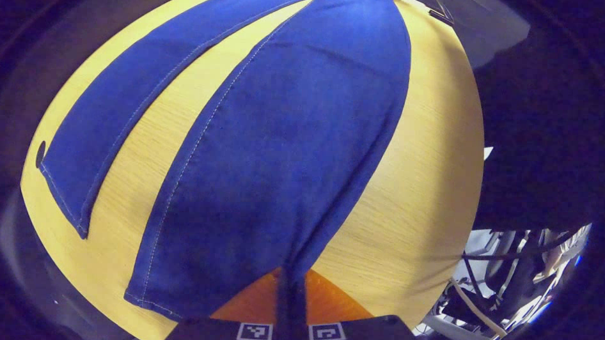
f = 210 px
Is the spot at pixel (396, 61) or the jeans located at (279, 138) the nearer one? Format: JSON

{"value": "jeans located at (279, 138)"}

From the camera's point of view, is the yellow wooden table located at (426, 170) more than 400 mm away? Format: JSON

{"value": false}

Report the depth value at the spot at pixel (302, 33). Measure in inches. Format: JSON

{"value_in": 7.3}

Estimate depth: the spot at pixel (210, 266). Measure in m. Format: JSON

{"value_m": 0.125}

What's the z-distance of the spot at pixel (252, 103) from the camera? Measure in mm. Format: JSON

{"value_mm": 159}

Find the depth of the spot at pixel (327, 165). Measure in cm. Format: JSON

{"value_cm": 15.4}

